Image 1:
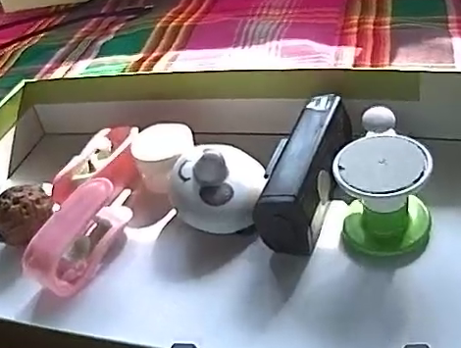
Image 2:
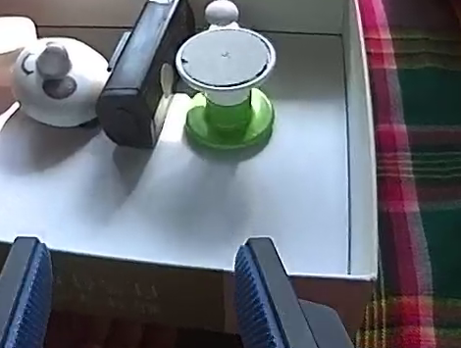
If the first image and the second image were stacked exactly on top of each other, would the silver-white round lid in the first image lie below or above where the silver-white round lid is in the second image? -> Below
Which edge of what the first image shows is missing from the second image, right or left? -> Left
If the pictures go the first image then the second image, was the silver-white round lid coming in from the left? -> No
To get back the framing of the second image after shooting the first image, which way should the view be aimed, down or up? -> Down
